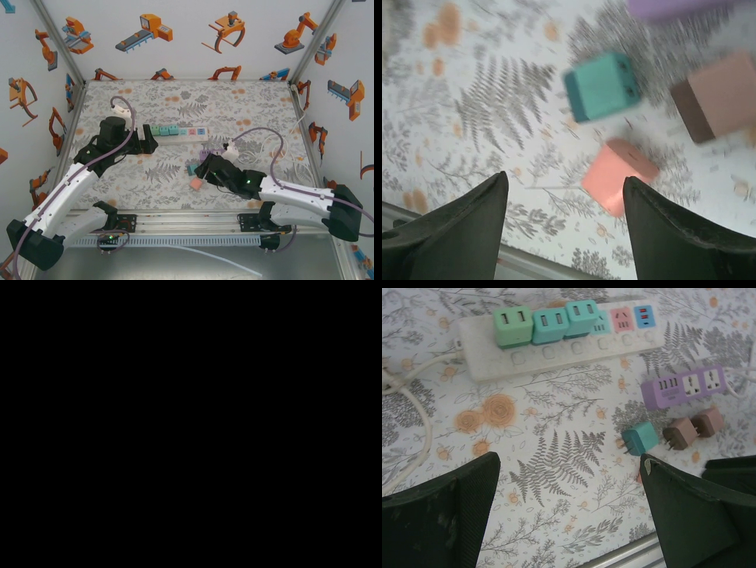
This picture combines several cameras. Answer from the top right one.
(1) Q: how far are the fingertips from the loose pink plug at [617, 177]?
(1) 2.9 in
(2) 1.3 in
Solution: (1)
